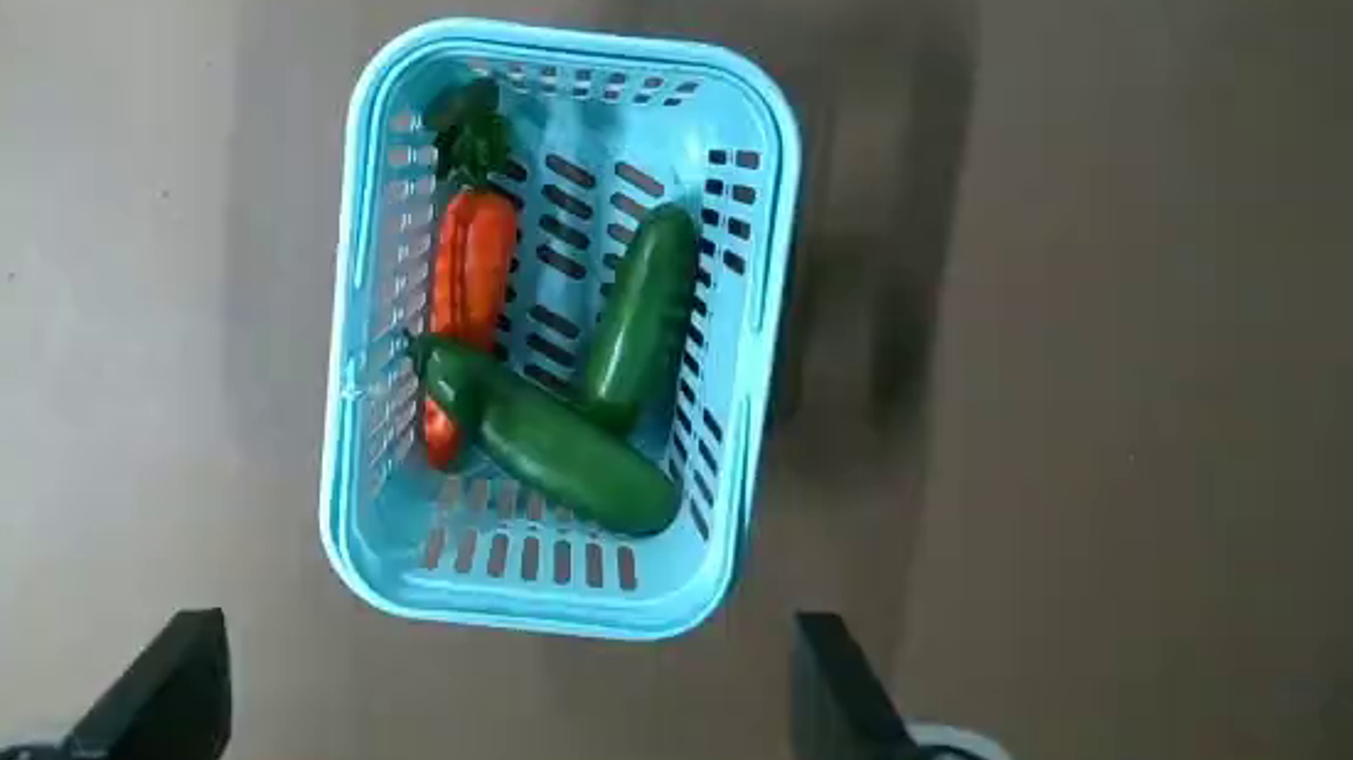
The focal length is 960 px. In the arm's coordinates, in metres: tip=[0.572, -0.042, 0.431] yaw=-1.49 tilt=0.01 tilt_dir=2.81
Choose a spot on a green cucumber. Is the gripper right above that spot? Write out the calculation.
Green cucumber: pixel (633, 350)
Spot straight below the gripper: (561, 287)
Offset right in the image ≈ 0.042 m
Offset up in the image ≈ -0.030 m
Image right, in the arm's axes = (cos(yaw), sin(yaw)) = (cos(-1.49), sin(-1.49)) = (0.081, -0.997)
Image up, in the arm's axes = (-sin(yaw), cos(yaw)) = (0.997, 0.081)
Move = offset right × image right + offset up × image up = 0.042 × (0.081, -0.997) + (-0.030) × (0.997, 0.081) = (-0.027, -0.044) m
Target = tip + move = (0.572, -0.042) + (-0.027, -0.044) = (0.545, -0.086) m
Length of the move = √((-0.027)² + (-0.044)²) = 0.052 m
Lined up (within 0.02 m)? 0.052 ≥ 0.02, so no
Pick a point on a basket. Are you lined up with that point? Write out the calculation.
Basket: pixel (628, 124)
Spot straight below the gripper: (561, 287)
Offset right in the image ≈ 0.041 m
Offset up in the image ≈ 0.097 m
Image right, in the arm's axes = (cos(yaw), sin(yaw)) = (cos(-1.49), sin(-1.49)) = (0.081, -0.997)
Image up, in the arm's axes = (-sin(yaw), cos(yaw)) = (0.997, 0.081)
Move = offset right × image right + offset up × image up = 0.041 × (0.081, -0.997) + 0.097 × (0.997, 0.081) = (0.100, -0.033) m
Target = tip + move = (0.572, -0.042) + (0.100, -0.033) = (0.672, -0.075) m
Length of the move = √(0.100² + (-0.033)²) = 0.105 m
Lined up (within 0.02 m)? 0.105 ≥ 0.02, so no
